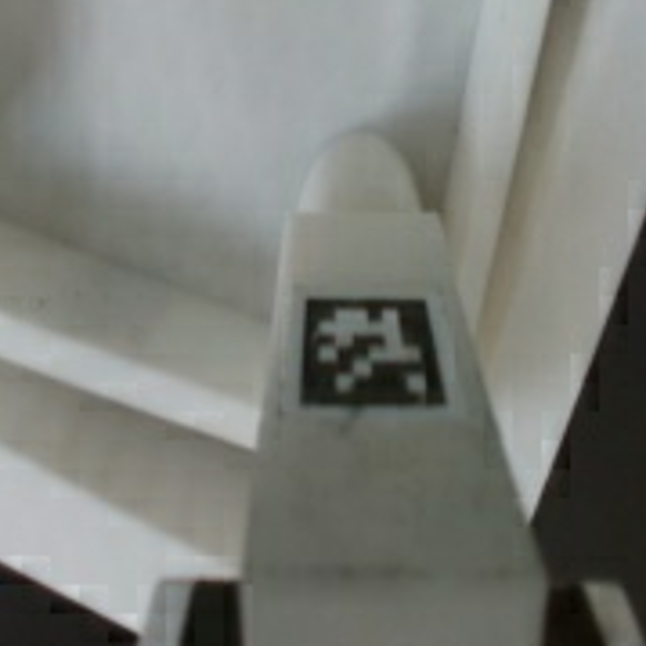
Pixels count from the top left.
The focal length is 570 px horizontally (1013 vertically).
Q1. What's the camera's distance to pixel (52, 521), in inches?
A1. 5.7

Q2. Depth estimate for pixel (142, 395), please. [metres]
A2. 0.137

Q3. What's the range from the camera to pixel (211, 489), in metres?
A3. 0.152

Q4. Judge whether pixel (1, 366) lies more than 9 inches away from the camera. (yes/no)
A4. no

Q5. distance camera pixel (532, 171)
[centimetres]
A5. 11.5

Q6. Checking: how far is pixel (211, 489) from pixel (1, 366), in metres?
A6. 0.056

